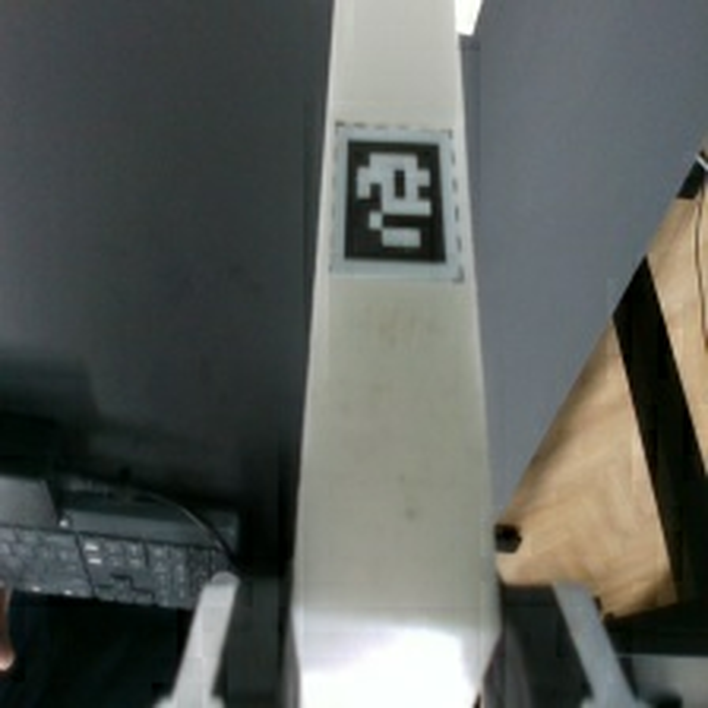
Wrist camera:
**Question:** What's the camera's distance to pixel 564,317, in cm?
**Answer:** Around 36.8 cm

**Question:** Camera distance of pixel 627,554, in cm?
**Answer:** Around 228.2 cm

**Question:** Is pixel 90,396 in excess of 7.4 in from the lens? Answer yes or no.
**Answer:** Yes

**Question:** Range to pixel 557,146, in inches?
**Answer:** Around 11.6 in

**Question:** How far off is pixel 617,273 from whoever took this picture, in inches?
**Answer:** Around 13.7 in

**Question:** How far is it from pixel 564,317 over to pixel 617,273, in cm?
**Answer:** Around 3.9 cm

